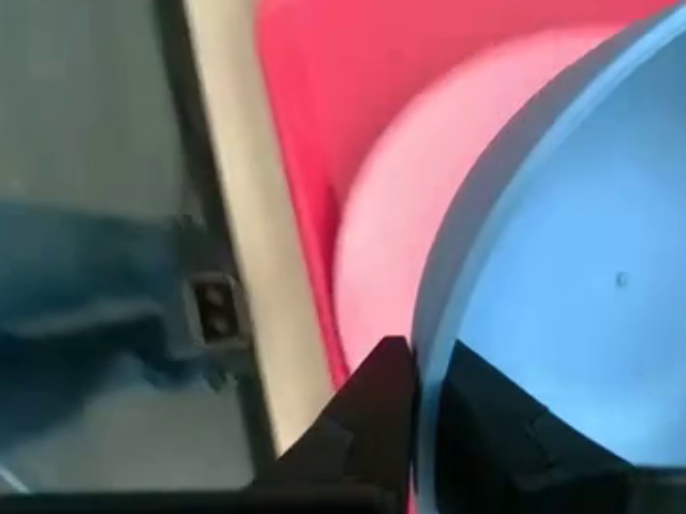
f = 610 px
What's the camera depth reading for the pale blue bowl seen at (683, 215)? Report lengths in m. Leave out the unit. 0.127
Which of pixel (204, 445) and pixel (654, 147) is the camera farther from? pixel (204, 445)
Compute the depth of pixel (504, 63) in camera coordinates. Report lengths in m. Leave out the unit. 0.323
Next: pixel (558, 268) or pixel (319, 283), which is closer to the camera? pixel (558, 268)
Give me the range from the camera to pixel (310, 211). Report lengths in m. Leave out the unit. 0.366
